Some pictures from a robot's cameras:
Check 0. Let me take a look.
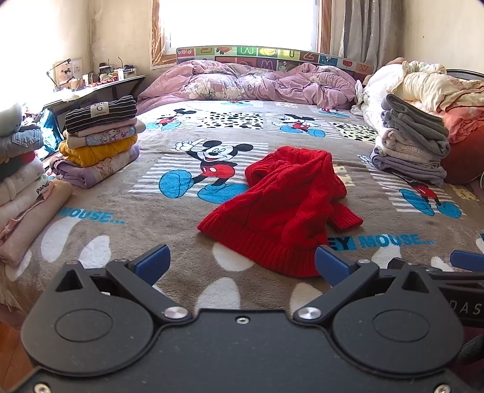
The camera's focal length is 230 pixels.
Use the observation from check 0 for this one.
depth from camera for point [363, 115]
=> 1.281 meters
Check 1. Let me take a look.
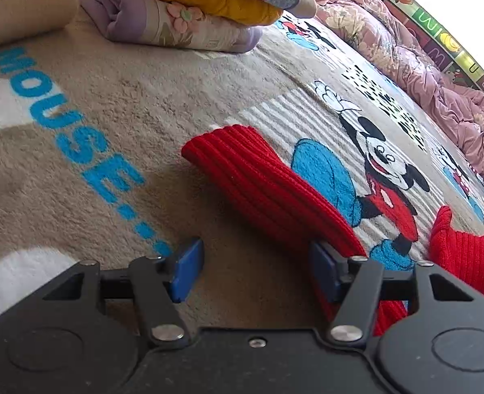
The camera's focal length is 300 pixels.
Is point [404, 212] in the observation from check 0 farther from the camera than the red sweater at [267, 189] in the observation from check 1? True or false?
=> true
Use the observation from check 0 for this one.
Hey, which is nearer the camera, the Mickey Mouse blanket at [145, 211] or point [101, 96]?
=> the Mickey Mouse blanket at [145, 211]
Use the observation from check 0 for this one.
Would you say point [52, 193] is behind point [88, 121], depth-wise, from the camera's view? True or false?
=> false
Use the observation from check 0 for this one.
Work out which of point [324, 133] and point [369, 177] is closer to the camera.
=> point [369, 177]
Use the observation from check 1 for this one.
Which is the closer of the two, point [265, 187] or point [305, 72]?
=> point [265, 187]
